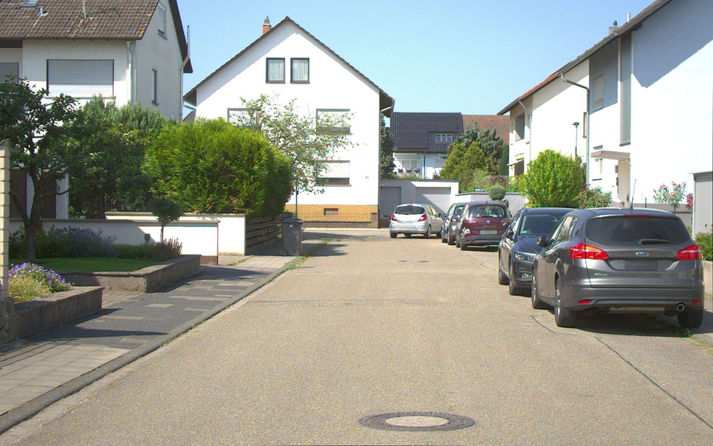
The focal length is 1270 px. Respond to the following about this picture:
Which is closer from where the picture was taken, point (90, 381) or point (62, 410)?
point (62, 410)

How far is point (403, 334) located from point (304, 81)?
5614 centimetres

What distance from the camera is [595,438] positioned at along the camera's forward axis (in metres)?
8.29

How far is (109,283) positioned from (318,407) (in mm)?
11525

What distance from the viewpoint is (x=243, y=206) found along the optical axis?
115 ft

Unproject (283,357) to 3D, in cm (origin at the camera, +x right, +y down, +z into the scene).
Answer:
(-70, 136, 1256)

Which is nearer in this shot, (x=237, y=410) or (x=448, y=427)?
(x=448, y=427)

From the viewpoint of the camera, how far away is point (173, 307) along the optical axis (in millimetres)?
18154

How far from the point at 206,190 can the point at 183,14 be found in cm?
2010

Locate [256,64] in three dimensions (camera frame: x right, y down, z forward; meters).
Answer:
(-5.38, -8.42, 70.01)

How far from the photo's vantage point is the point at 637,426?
8.83 m

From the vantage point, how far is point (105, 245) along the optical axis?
25.4m

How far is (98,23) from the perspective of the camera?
46.7m

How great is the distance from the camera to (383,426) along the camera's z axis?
28.4 ft

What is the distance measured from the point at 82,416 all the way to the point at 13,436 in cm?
80

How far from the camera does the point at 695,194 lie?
41.5 metres

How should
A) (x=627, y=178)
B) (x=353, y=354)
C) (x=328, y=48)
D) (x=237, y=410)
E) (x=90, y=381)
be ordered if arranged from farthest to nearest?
(x=328, y=48), (x=627, y=178), (x=353, y=354), (x=90, y=381), (x=237, y=410)

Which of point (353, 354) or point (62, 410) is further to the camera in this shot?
point (353, 354)

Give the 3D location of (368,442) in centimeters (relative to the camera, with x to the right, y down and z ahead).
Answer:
(9, 141, 803)

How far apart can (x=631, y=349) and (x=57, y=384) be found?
6272mm

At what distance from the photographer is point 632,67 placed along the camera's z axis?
4455 cm

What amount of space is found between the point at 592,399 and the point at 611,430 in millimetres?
1289

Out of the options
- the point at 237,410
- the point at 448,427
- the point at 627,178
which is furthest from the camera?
the point at 627,178
